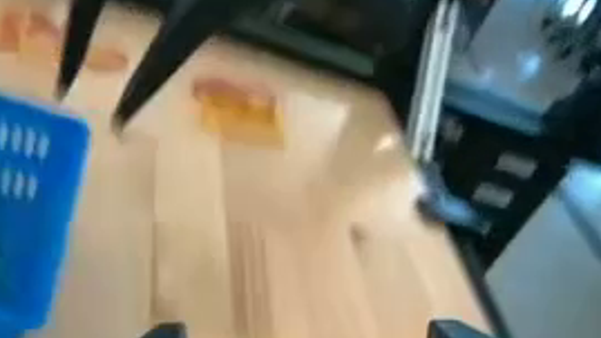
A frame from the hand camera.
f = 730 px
- point column 439, row 301 distance from point column 262, row 81 (millimetres): 264
- point column 577, row 34 depth (from camera) (millimetres): 4574
- depth at point column 336, row 204 (millimetres): 531
- point column 439, row 301 or point column 45, row 224 farther away: point column 439, row 301
- straight-line distance point column 336, row 204 to point column 45, row 224 (millimetres): 237
- point column 461, row 148 depth estimate (millimetres): 785
- depth of point column 262, row 81 (millimetres): 650
- depth to point column 61, row 233 (millimetres): 295
